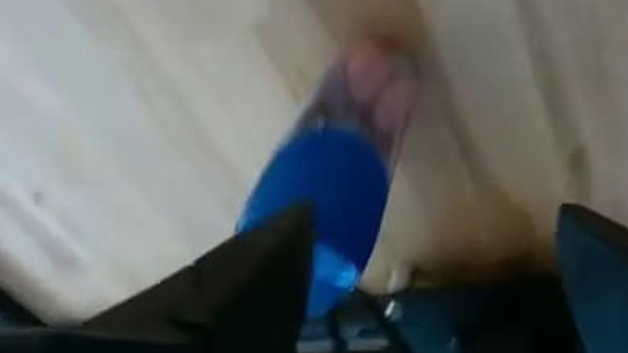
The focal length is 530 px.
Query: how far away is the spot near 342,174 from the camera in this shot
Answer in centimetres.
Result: approx. 15.1 cm
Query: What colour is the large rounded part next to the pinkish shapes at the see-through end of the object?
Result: Blue
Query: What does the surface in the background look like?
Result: It looks like a pale, wood-like surface with a visible grain.
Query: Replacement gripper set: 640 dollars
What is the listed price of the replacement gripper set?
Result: 640 dollars
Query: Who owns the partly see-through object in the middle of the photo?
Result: The photo doesn't show who owns it.
